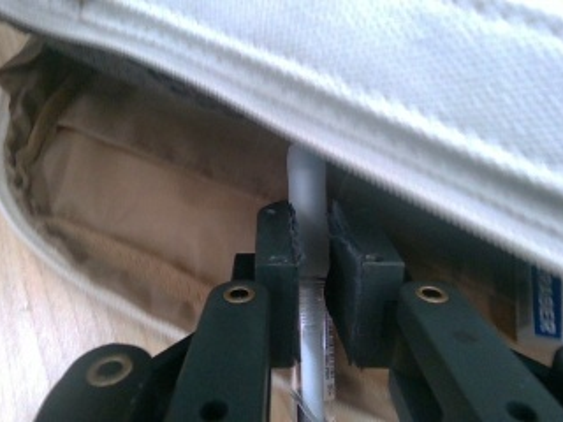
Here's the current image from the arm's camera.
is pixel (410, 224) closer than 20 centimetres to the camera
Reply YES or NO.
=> YES.
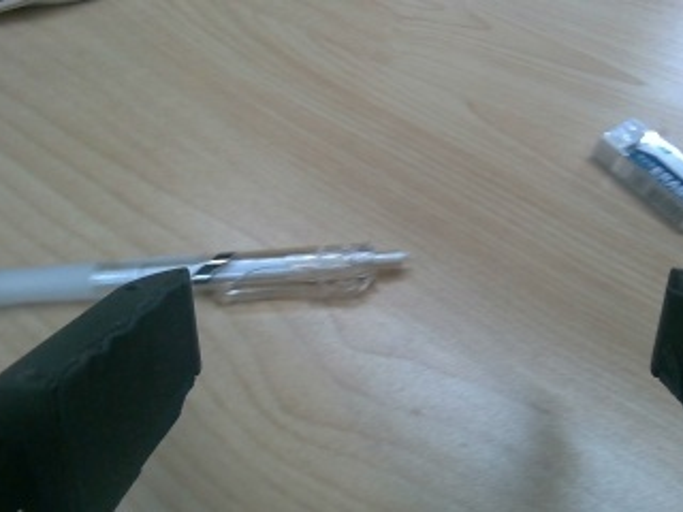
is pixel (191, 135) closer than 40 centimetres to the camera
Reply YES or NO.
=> YES.
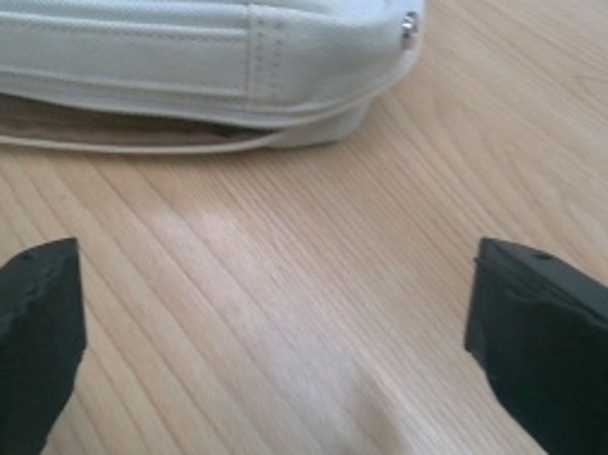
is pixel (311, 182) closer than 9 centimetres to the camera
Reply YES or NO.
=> NO.
